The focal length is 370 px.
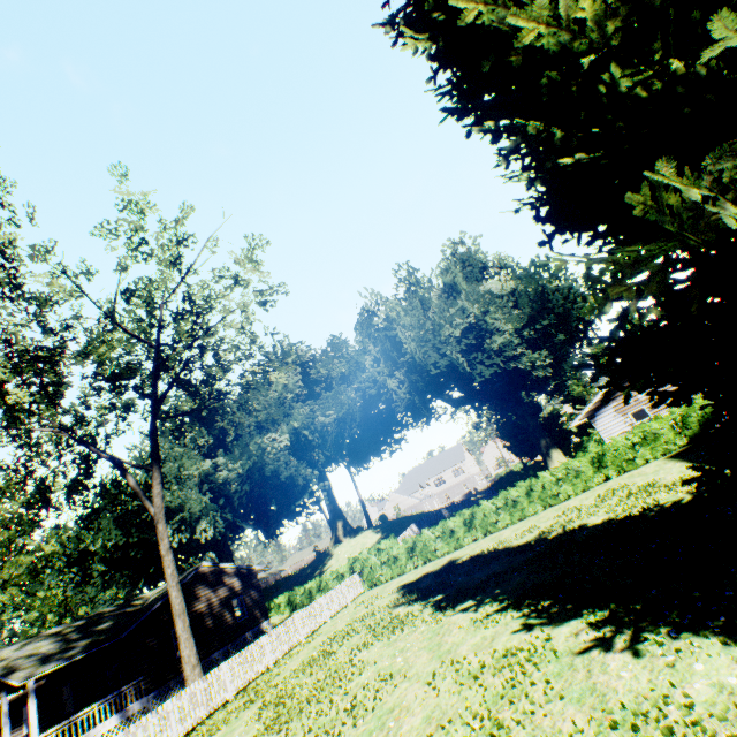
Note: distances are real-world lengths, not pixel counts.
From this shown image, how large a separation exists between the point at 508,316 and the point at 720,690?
91.0 feet

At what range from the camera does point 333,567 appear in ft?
140

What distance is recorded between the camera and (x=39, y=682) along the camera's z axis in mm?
25016

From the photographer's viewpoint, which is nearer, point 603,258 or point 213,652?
point 603,258

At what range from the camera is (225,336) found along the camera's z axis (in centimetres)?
2319

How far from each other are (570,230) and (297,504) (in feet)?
128

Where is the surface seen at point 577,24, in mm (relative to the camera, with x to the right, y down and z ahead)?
(4283, -7043, 7551)

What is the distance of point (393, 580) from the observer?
24672 millimetres

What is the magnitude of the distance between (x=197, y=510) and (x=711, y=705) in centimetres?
3733

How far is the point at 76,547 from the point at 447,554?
116 ft

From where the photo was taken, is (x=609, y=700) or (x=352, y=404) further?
(x=352, y=404)

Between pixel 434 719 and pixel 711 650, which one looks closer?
pixel 711 650

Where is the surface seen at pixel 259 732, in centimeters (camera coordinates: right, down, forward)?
(-305, 1021, 1032)

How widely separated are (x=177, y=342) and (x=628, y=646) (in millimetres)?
20997

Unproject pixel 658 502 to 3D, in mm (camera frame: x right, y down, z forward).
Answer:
(9806, 4542, 12477)

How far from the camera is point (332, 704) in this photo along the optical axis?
961 cm

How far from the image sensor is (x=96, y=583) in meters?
37.2

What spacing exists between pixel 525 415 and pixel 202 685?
106 feet

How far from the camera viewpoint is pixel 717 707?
4199 millimetres

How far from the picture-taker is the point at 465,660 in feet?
27.5

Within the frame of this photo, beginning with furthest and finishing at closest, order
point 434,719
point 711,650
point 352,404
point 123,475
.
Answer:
1. point 352,404
2. point 123,475
3. point 434,719
4. point 711,650

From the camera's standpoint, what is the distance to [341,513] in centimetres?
5297

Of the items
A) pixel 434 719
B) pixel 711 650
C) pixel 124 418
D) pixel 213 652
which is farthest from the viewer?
pixel 213 652
